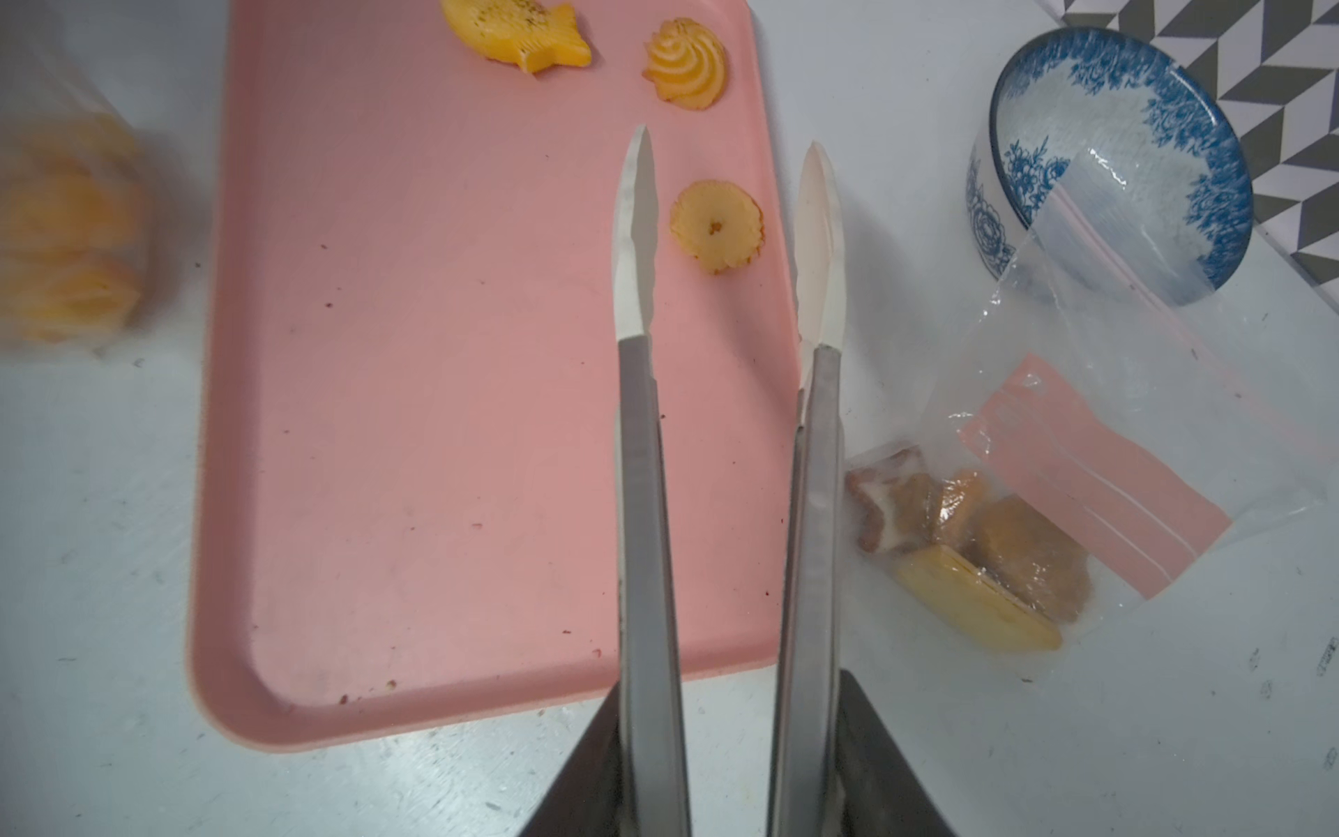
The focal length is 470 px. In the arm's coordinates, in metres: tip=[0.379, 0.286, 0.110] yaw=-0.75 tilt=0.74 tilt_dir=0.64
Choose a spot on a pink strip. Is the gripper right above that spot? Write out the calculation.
Pink strip: at (1085, 491)
Going straight down, the gripper lands at: (667, 640)
Gap right in the image ≈ 0.134 m
Gap up in the image ≈ 0.051 m
Image right, in the arm's axes = (cos(yaw), sin(yaw)) = (cos(-0.75), sin(-0.75)) = (0.732, -0.682)
Image up, in the arm's axes = (-sin(yaw), cos(yaw)) = (0.682, 0.732)
Move = gap right * image right + gap up * image up = 0.134 * (0.732, -0.682) + 0.051 * (0.682, 0.732) = (0.133, -0.054) m
Target = tip + move = (0.379, 0.286) + (0.133, -0.054) = (0.512, 0.232) m
Length of the move = sqrt(0.133^2 + (-0.054)^2) = 0.144 m
Lined up (within 0.02 m)? 0.144 >= 0.02, so no
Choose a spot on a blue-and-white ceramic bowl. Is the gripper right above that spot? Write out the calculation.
Blue-and-white ceramic bowl: at (1130, 144)
Going straight down, the gripper lands at: (667, 640)
Gap right in the image ≈ 0.232 m
Gap up in the image ≈ 0.230 m
Image right, in the arm's axes = (cos(yaw), sin(yaw)) = (cos(-0.75), sin(-0.75)) = (0.732, -0.682)
Image up, in the arm's axes = (-sin(yaw), cos(yaw)) = (0.682, 0.732)
Move = gap right * image right + gap up * image up = 0.232 * (0.732, -0.682) + 0.230 * (0.682, 0.732) = (0.327, 0.010) m
Target = tip + move = (0.379, 0.286) + (0.327, 0.010) = (0.706, 0.296) m
Length of the move = sqrt(0.327^2 + 0.010^2) = 0.327 m
Lined up (within 0.02 m)? 0.327 >= 0.02, so no
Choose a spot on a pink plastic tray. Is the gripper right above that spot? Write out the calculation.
Pink plastic tray: at (436, 450)
Going straight down, the gripper lands at: (667, 640)
Gap right in the image ≈ -0.092 m
Gap up in the image ≈ 0.066 m
Image right, in the arm's axes = (cos(yaw), sin(yaw)) = (cos(-0.75), sin(-0.75)) = (0.732, -0.682)
Image up, in the arm's axes = (-sin(yaw), cos(yaw)) = (0.682, 0.732)
Move = gap right * image right + gap up * image up = -0.092 * (0.732, -0.682) + 0.066 * (0.682, 0.732) = (-0.022, 0.111) m
Target = tip + move = (0.379, 0.286) + (-0.022, 0.111) = (0.357, 0.397) m
Length of the move = sqrt((-0.022)^2 + 0.111^2) = 0.113 m
Lined up (within 0.02 m)? 0.113 >= 0.02, so no
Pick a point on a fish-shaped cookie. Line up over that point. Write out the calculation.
Fish-shaped cookie: at (515, 32)
Going straight down, the gripper lands at: (667, 640)
Gap right in the image ≈ -0.078 m
Gap up in the image ≈ 0.243 m
Image right, in the arm's axes = (cos(yaw), sin(yaw)) = (cos(-0.75), sin(-0.75)) = (0.732, -0.682)
Image up, in the arm's axes = (-sin(yaw), cos(yaw)) = (0.682, 0.732)
Move = gap right * image right + gap up * image up = -0.078 * (0.732, -0.682) + 0.243 * (0.682, 0.732) = (0.109, 0.231) m
Target = tip + move = (0.379, 0.286) + (0.109, 0.231) = (0.488, 0.517) m
Length of the move = sqrt(0.109^2 + 0.231^2) = 0.255 m
Lined up already (within 0.02 m)? 0.255 >= 0.02, so no
